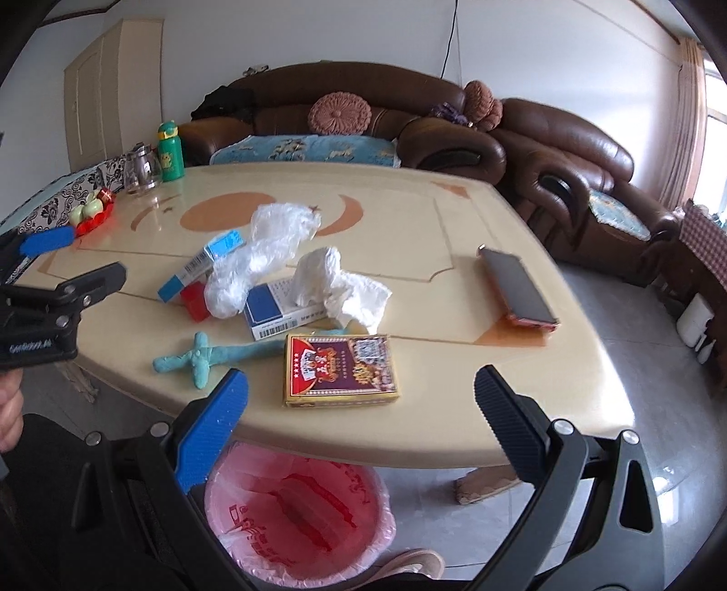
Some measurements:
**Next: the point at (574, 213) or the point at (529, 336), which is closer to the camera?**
point at (529, 336)

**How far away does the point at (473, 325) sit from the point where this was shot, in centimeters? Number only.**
30.2

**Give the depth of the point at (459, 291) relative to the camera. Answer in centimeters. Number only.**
34.7

